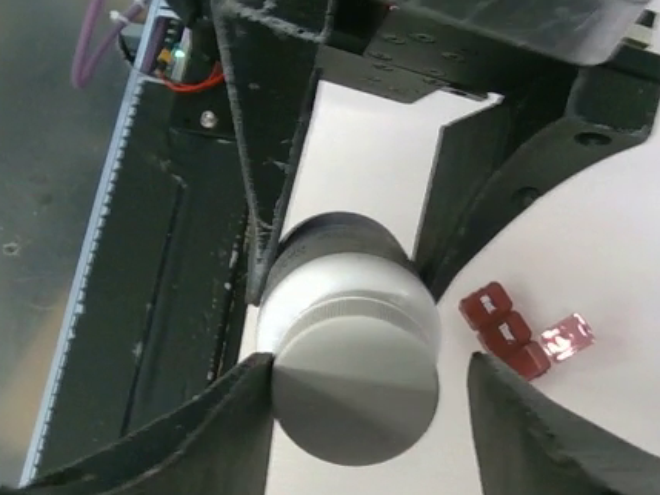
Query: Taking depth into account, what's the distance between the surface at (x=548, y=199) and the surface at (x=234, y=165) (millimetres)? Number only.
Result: 286
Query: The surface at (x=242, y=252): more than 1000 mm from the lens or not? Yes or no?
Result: No.
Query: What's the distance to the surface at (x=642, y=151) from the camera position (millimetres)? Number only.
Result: 553
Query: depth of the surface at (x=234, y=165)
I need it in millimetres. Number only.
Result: 557
